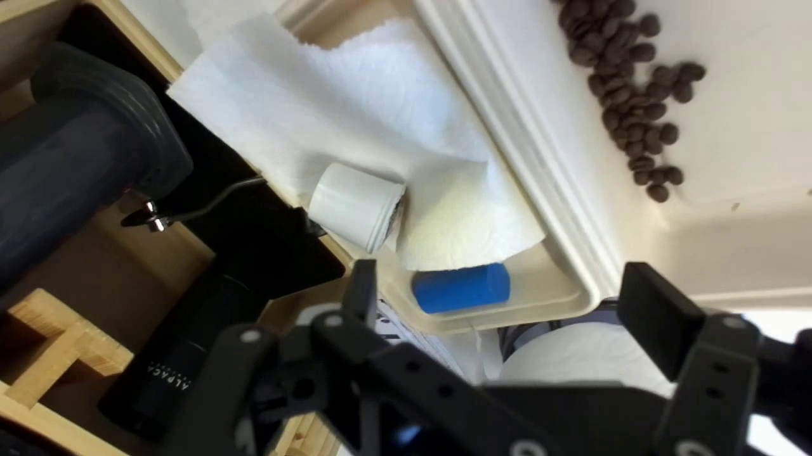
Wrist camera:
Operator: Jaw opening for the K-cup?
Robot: Best guess: 4.0 centimeters.
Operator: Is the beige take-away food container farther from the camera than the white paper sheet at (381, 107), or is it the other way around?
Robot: It's the beige take-away food container.
